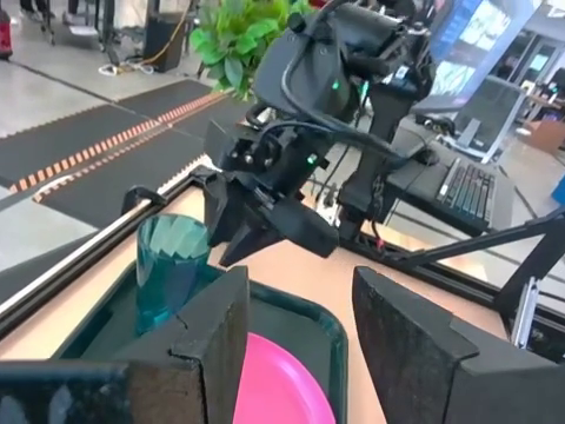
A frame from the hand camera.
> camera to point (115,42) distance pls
4.8m.
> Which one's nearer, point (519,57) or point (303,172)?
Point (303,172).
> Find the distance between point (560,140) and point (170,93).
5.0m.
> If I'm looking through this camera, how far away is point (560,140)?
5.0m.
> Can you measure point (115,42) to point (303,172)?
5.4m.
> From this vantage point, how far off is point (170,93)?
4.3m.
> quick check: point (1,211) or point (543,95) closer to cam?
Point (1,211).
